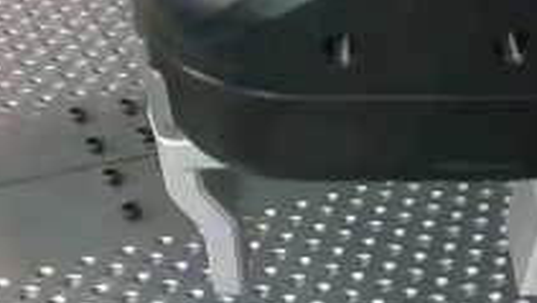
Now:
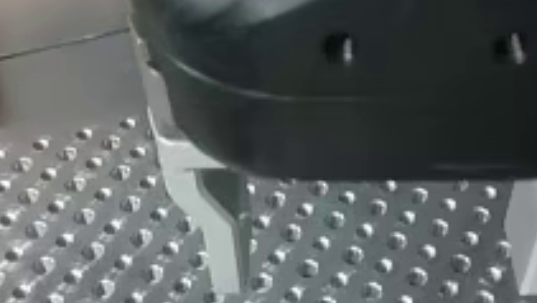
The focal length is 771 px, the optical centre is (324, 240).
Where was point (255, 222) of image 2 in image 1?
out of view
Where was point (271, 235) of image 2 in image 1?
out of view
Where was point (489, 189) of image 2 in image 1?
out of view
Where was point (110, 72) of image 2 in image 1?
out of view
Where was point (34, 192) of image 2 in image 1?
out of view
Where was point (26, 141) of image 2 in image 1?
out of view
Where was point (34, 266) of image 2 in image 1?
out of view
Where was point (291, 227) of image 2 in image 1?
out of view
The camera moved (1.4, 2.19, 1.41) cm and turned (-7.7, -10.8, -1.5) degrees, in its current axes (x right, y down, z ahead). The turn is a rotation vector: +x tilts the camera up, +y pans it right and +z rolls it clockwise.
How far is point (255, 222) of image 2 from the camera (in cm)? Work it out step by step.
Same point in image 1: out of view, so can't triangulate
Depth ≈ 33.4 cm
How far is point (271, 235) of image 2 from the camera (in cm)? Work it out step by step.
Same point in image 1: out of view, so can't triangulate
Depth ≈ 32.8 cm
